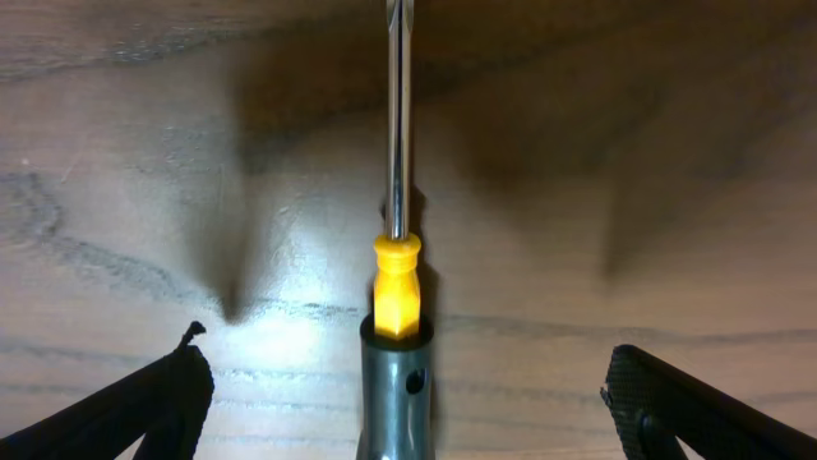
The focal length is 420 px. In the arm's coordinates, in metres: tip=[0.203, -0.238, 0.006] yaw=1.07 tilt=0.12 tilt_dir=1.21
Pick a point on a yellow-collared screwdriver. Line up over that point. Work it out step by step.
Yellow-collared screwdriver: pixel (397, 276)
Where the gripper would land: (402, 374)
Error right in the picture ≈ 0.000 m
Error up in the picture ≈ 0.024 m
Picture right, in the arm's axes = (cos(yaw), sin(yaw)) = (cos(1.07), sin(1.07)) = (0.480, 0.877)
Picture up, in the arm's axes = (-sin(yaw), cos(yaw)) = (-0.877, 0.480)
Move = error right * picture right + error up * picture up = 0.000 * (0.480, 0.877) + 0.024 * (-0.877, 0.480) = (-0.021, 0.012) m
Target = tip + move = (0.203, -0.238) + (-0.021, 0.012) = (0.182, -0.226) m
Distance to move = sqrt((-0.021)^2 + 0.012^2) = 0.024 m
Lined up before the move (within 0.02 m)? 0.024 >= 0.02, so no
